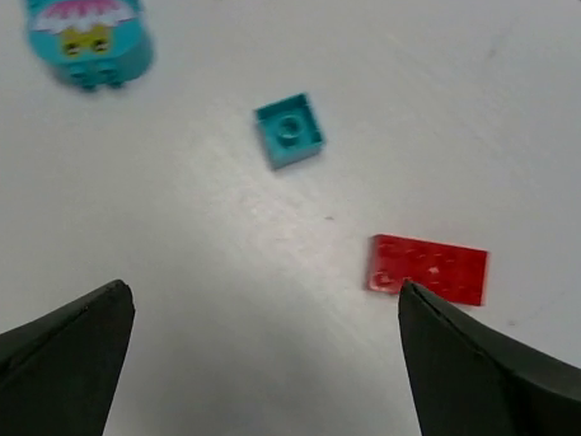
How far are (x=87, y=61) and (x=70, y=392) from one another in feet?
0.707

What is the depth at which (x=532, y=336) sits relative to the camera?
290 mm

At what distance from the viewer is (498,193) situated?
30.0cm

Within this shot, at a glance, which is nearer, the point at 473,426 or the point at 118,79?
the point at 473,426

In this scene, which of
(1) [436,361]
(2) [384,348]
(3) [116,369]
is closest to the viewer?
(1) [436,361]

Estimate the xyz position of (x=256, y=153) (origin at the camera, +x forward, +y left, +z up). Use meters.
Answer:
(0.298, 0.020, 0.038)

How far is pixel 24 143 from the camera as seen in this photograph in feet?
0.966

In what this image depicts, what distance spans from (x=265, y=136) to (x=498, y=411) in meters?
0.217

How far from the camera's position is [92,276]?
0.937 feet

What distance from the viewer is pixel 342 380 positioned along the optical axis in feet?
0.927

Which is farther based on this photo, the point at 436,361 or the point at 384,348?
the point at 384,348

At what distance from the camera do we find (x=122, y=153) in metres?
0.296

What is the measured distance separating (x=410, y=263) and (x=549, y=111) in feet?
0.442

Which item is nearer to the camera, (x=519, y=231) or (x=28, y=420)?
(x=28, y=420)

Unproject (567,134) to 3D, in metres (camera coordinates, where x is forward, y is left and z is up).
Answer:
(0.306, -0.170, 0.051)

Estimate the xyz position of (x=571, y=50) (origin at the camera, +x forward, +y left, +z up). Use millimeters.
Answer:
(313, -175, 104)

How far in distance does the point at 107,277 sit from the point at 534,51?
0.293 metres

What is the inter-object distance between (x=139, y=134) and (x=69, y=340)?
0.696 ft

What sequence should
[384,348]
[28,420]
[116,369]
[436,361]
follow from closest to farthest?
1. [28,420]
2. [436,361]
3. [116,369]
4. [384,348]

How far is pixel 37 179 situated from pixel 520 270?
29.1 cm

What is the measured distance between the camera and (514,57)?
1.020 feet

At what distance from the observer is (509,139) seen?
0.304 metres

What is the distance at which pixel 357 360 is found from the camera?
28.4 centimetres
